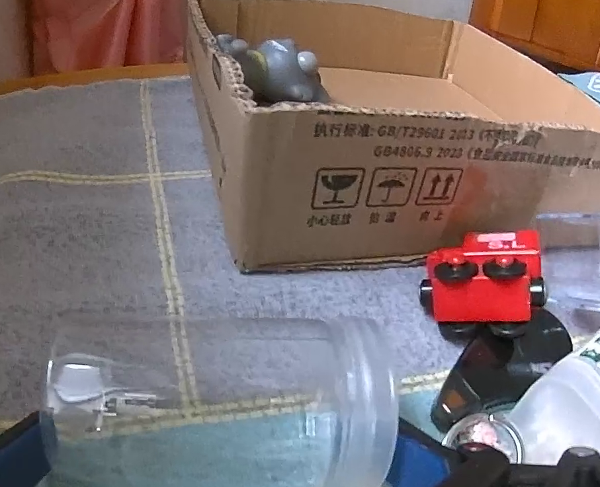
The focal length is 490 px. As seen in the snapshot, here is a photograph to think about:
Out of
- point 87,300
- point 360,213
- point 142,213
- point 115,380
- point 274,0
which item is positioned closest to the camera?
point 115,380

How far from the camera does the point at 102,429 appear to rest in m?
0.100

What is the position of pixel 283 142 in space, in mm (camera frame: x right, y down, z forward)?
(-5, -36, 171)

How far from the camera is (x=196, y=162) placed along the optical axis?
27.7 centimetres

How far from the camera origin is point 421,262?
232mm

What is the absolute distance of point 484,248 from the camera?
0.200 metres

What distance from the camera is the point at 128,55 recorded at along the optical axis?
680 mm

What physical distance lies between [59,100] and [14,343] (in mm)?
228

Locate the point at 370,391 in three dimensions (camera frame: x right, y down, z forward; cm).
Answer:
(1.8, 3.5, 11.5)

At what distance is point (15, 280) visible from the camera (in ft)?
0.597

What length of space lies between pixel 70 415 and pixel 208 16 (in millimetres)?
336

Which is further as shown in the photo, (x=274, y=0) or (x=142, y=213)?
(x=274, y=0)

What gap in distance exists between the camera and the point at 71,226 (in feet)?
0.703

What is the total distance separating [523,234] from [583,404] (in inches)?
3.66

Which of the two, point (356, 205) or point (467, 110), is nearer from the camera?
point (356, 205)

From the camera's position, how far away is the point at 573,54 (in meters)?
1.012

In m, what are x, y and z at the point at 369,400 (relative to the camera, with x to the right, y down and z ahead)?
(0.017, 0.037, 0.113)

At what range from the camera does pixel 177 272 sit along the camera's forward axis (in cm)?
20.3

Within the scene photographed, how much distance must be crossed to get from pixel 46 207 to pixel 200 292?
0.320 feet

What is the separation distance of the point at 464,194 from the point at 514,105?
0.661 ft

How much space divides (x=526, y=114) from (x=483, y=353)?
0.247 metres

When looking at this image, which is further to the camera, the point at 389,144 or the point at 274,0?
the point at 274,0

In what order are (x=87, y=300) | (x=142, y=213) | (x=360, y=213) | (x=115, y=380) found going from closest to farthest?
(x=115, y=380)
(x=87, y=300)
(x=360, y=213)
(x=142, y=213)
